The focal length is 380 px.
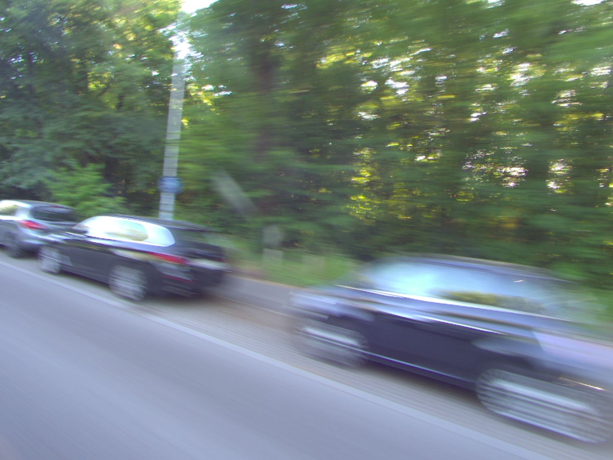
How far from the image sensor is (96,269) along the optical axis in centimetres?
742

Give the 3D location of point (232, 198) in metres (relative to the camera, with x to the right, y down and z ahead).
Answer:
(-2.65, -1.08, 13.64)

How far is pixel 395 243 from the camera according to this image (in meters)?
18.2

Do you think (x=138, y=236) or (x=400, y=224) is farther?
(x=400, y=224)

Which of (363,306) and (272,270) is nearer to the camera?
(363,306)

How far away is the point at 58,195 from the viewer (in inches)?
708

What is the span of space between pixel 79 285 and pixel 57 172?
1744cm

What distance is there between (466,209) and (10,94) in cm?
2210

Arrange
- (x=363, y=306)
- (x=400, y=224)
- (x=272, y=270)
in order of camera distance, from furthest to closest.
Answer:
(x=400, y=224) > (x=272, y=270) > (x=363, y=306)

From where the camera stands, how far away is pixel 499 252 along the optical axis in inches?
575

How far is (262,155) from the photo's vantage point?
11.9 m

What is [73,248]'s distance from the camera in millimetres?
8006

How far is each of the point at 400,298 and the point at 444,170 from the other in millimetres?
12443

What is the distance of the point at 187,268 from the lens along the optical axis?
663 cm

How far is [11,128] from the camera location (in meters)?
22.7

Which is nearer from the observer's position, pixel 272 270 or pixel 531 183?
pixel 272 270

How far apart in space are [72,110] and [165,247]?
18.0m

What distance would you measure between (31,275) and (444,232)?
46.6 feet

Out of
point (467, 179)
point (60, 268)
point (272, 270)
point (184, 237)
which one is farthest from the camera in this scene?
point (467, 179)

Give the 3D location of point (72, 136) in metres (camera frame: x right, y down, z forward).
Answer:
(-12.58, -4.86, 20.89)

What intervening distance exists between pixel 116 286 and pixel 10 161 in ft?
72.2

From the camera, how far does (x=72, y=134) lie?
19754 millimetres

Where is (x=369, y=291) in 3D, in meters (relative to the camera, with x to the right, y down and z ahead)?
(0.75, 0.70, 4.46)
